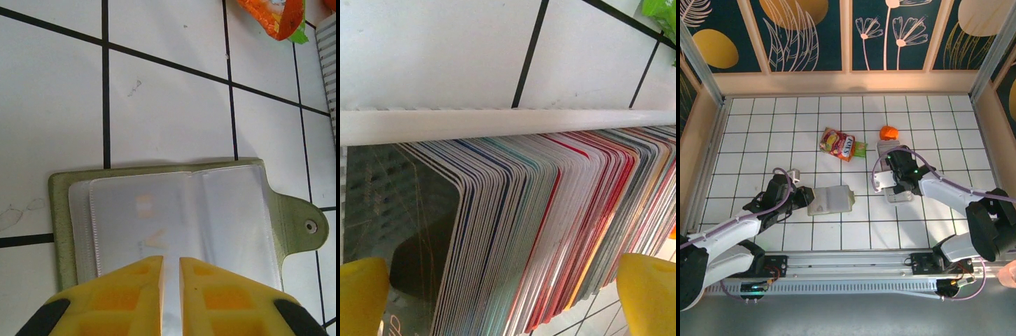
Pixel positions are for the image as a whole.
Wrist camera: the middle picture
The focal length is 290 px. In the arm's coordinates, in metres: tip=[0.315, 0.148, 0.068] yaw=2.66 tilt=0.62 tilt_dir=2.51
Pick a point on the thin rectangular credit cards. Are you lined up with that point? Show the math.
Thin rectangular credit cards: pixel (553, 218)
Spot straight below the gripper: (500, 270)
Error right in the picture ≈ 0.019 m
Error up in the picture ≈ 0.013 m
Picture right, in the arm's axes = (cos(yaw), sin(yaw)) = (cos(2.66), sin(2.66)) = (-0.886, 0.463)
Picture up, in the arm's axes = (-sin(yaw), cos(yaw)) = (-0.463, -0.886)
Move = error right · picture right + error up · picture up = 0.019 · (-0.886, 0.463) + 0.013 · (-0.463, -0.886) = (-0.023, -0.003) m
Goal = tip + move = (0.315, 0.148) + (-0.023, -0.003) = (0.292, 0.145) m
Distance to move = √((-0.023)² + (-0.003)²) = 0.023 m
Lined up (within 0.02 m)? 0.023 ≥ 0.02, so no
